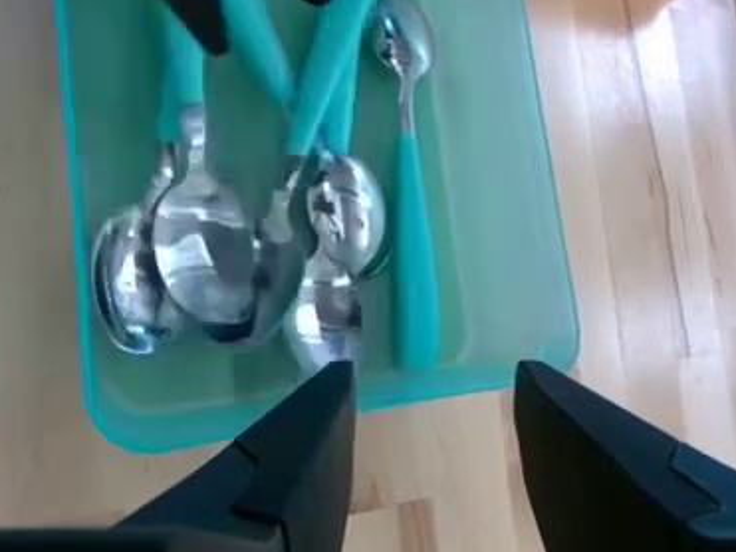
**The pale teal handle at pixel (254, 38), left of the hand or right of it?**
Left

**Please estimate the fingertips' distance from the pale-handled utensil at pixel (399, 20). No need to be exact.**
25 cm

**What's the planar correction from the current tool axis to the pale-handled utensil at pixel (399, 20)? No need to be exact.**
1 cm to the left; 7 cm up

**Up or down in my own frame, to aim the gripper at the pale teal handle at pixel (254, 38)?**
Up

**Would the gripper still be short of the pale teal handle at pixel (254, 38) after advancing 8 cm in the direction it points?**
Yes

